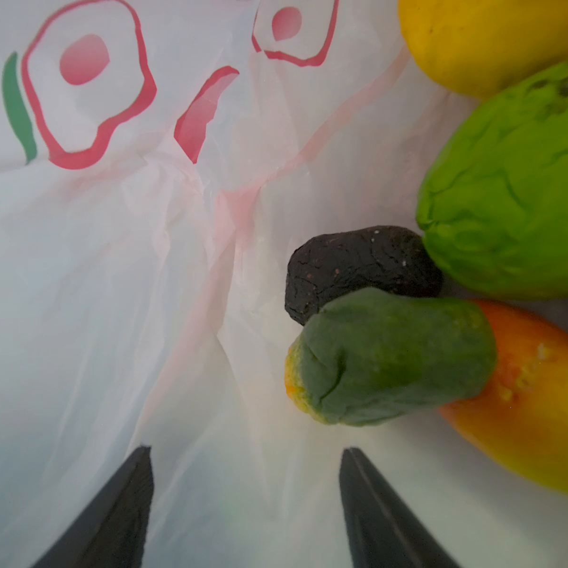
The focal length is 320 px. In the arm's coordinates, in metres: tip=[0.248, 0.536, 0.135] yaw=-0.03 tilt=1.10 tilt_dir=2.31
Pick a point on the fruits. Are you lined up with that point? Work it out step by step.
Fruits: pixel (553, 182)
Spot straight below the gripper: (433, 425)
Error right in the image ≈ 0.069 m
Error up in the image ≈ 0.075 m
Image right, in the arm's axes = (cos(yaw), sin(yaw)) = (cos(-0.03), sin(-0.03)) = (1.000, -0.030)
Image up, in the arm's axes = (-sin(yaw), cos(yaw)) = (0.030, 1.000)
Move = error right × image right + error up × image up = 0.069 × (1.000, -0.030) + 0.075 × (0.030, 1.000) = (0.071, 0.073) m
New position = tip + move = (0.248, 0.536) + (0.071, 0.073) = (0.319, 0.609) m
Length of the move = √(0.071² + 0.073²) = 0.102 m
Lined up (within 0.02 m)? 0.102 ≥ 0.02, so no
